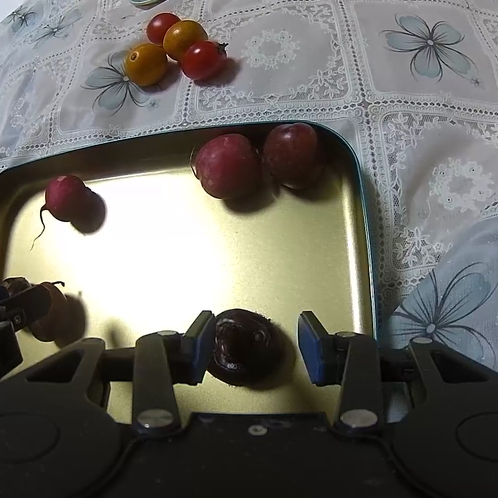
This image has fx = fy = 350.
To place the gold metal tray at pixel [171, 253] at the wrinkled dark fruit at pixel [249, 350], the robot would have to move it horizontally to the right in the image.
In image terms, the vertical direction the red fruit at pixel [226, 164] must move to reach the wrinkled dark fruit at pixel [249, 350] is down.
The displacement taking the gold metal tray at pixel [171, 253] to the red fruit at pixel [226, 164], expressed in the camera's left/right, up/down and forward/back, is 0.039 m to the right, 0.055 m up and 0.023 m back.
